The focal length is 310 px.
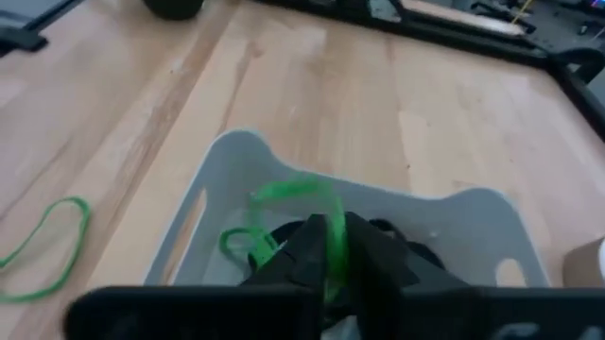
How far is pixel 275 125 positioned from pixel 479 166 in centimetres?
22.6

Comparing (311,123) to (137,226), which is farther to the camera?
(311,123)

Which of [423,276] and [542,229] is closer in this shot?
[423,276]

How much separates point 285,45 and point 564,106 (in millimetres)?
427

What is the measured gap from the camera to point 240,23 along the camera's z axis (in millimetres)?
429

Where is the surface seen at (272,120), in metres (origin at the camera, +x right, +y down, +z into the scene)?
(-0.033, -0.053, 0.316)

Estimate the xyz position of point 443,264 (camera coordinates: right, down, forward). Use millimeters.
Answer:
(104, 69, 227)

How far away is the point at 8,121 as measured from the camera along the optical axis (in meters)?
0.253

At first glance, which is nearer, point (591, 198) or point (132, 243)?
point (132, 243)

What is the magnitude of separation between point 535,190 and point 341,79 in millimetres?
251

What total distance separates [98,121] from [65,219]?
0.100m

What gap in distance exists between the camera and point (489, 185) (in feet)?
1.042

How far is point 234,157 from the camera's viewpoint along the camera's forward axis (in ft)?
0.624

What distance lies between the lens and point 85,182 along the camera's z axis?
23.2 cm

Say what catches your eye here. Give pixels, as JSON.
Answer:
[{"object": "light-green rubber band", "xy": [285, 193]}]

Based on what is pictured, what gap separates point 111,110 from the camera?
11.13 inches

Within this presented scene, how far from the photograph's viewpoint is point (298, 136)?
0.308 meters

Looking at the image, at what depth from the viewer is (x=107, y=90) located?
0.297 meters
